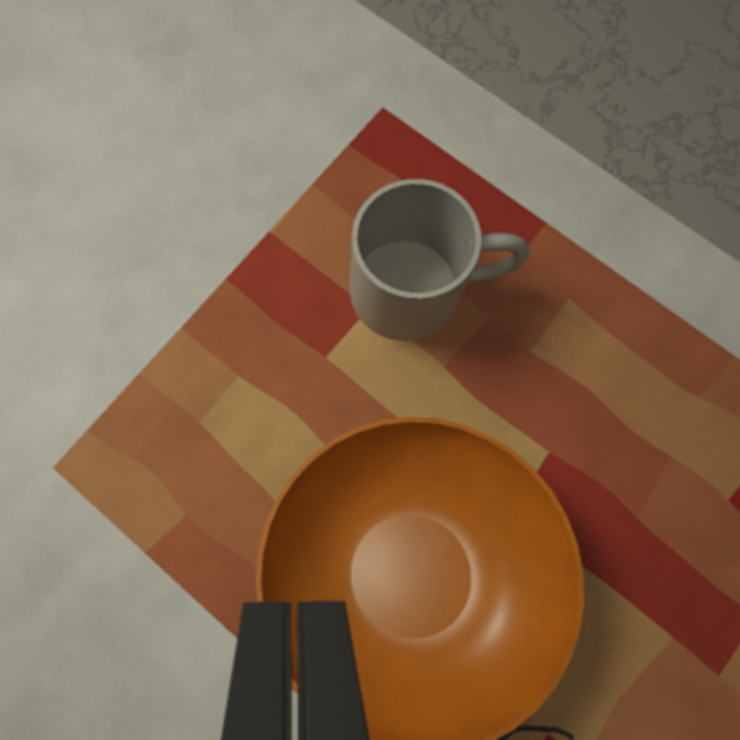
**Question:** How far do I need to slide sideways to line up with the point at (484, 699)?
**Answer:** 0.108 m to the right

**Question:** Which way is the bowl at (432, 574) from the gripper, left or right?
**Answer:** right

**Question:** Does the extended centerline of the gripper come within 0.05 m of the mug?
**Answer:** no

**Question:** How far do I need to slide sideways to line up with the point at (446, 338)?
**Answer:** 0.105 m to the right

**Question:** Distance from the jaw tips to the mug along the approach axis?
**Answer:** 0.412 m

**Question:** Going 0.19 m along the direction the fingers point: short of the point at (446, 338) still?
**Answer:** yes

